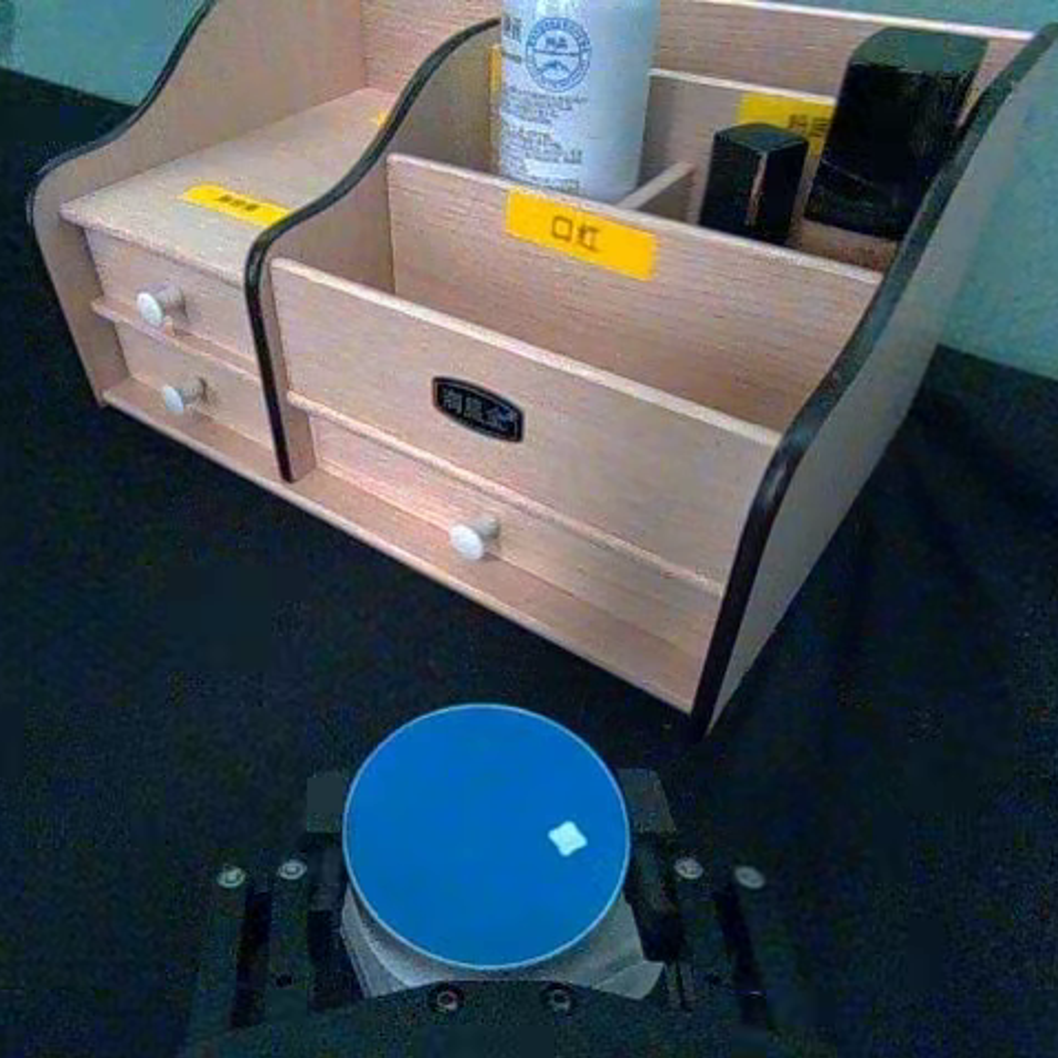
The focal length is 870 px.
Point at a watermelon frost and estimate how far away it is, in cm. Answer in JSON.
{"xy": [487, 836], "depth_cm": 13.9}
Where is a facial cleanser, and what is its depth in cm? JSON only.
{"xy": [577, 89], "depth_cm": 24.1}
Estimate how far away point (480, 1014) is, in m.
0.10
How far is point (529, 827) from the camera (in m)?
0.14
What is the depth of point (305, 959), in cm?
12.1
